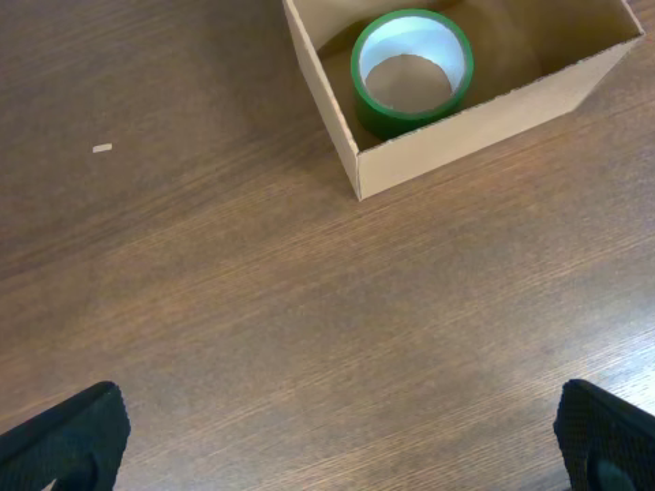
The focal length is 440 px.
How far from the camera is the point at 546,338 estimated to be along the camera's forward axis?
0.33 metres

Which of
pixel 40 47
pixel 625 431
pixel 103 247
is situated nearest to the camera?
pixel 625 431

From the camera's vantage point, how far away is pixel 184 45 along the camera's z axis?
402 mm

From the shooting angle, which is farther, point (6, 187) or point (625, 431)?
point (6, 187)

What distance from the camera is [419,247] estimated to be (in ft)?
1.15

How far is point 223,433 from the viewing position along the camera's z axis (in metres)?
0.34

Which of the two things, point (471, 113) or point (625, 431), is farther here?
point (471, 113)

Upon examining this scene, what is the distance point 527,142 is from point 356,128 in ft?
0.46

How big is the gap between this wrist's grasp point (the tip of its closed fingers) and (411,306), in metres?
0.26

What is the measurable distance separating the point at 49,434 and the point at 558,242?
352 millimetres

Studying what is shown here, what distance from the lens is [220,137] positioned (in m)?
0.38

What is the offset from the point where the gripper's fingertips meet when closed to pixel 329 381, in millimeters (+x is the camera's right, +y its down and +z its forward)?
(-2, 71, 247)

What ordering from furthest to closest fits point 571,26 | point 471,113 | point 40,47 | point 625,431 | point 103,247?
point 40,47 > point 103,247 > point 571,26 > point 471,113 > point 625,431

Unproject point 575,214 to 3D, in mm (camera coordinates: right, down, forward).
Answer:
(197, -24, 342)

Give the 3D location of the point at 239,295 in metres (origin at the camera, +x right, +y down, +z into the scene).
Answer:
(-0.070, 0.040, 0.360)

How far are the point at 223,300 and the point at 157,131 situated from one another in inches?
6.29

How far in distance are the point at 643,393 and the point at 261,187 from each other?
13.22 inches

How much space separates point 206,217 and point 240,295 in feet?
0.23

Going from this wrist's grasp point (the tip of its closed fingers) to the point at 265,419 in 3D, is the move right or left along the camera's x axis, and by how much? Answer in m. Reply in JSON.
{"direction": "left", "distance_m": 0.051}

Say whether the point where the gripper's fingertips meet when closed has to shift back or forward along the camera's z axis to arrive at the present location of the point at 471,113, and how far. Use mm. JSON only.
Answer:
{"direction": "forward", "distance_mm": 170}

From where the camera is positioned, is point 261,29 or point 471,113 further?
point 261,29

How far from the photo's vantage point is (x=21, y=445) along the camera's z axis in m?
0.07

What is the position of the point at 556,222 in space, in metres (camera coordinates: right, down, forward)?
(0.182, -0.018, 0.343)

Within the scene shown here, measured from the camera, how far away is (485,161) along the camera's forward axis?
35.7cm

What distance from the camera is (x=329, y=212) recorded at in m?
0.36

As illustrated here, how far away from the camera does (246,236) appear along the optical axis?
0.37 m

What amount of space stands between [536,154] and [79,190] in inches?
15.22
